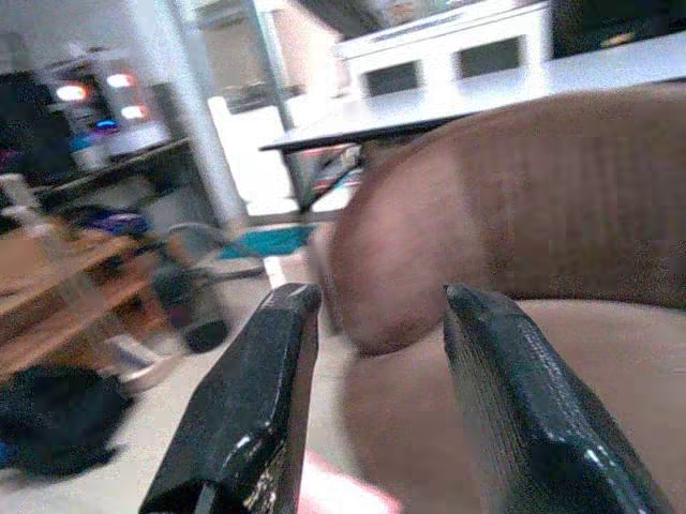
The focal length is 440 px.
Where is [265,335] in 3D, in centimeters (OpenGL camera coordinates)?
(-1.4, -1.3, -7.3)

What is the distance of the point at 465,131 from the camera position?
0.87m

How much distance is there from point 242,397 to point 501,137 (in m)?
0.88

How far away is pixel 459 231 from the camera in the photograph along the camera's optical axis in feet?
2.77

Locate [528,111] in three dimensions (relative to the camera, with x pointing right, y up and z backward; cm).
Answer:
(35.0, 28.7, -84.1)

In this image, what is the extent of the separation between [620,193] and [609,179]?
30 millimetres

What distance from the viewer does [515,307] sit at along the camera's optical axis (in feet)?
0.27

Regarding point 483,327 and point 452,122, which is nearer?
point 483,327

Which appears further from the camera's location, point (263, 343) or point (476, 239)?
point (476, 239)

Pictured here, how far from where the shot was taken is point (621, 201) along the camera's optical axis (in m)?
0.75

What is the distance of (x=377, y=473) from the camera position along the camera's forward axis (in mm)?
615

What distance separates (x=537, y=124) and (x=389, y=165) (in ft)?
0.95

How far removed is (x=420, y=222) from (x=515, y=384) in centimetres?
77.5

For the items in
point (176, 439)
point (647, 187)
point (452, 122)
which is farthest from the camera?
point (452, 122)

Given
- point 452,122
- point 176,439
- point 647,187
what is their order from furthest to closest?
1. point 452,122
2. point 647,187
3. point 176,439

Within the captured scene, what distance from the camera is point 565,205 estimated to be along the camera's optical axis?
792 mm

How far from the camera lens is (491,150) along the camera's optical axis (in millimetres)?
841

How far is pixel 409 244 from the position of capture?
32.03 inches

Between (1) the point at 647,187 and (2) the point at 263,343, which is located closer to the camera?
(2) the point at 263,343

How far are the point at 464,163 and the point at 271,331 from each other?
0.84m

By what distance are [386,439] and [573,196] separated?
538mm

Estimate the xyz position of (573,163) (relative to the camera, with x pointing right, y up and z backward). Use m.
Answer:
(0.408, 0.175, -0.786)

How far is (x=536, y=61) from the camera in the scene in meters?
1.42
